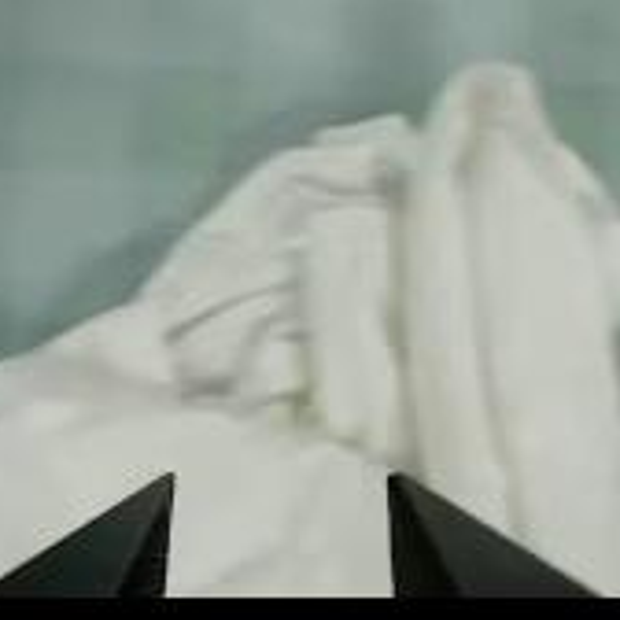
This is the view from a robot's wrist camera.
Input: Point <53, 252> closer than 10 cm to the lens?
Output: no
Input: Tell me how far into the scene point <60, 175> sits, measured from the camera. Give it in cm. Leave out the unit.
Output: 32.3
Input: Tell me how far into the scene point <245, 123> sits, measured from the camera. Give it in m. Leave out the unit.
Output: 0.342
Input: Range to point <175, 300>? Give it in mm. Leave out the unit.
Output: 319
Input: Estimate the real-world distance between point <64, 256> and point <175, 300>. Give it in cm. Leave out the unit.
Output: 4.7
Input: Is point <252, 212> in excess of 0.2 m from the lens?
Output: yes
